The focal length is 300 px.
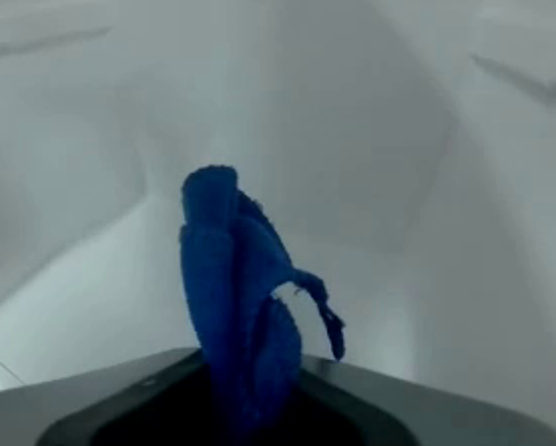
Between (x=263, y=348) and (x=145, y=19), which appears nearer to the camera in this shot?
(x=263, y=348)

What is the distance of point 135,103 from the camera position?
17.1cm

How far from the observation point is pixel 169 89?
0.163m

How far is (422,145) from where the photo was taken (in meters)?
0.147

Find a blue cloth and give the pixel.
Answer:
[239,290]

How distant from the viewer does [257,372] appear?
8.7 cm

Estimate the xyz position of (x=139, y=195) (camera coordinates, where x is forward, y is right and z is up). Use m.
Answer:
(0.204, -0.100, 0.019)

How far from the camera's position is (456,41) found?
0.115 m

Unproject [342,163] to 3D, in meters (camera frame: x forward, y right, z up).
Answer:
(0.166, 0.036, 0.033)

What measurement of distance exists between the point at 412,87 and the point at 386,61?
0.018 meters

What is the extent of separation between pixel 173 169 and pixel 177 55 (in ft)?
0.255

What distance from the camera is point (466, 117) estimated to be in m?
0.131

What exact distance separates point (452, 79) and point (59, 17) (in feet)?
0.667

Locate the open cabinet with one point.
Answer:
[402, 91]

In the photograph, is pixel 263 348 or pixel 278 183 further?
pixel 278 183

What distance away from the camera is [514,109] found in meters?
0.118

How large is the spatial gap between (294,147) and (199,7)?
91mm

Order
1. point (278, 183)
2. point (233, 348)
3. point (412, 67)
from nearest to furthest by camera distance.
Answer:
point (233, 348), point (412, 67), point (278, 183)

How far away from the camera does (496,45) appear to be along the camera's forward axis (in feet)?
0.360
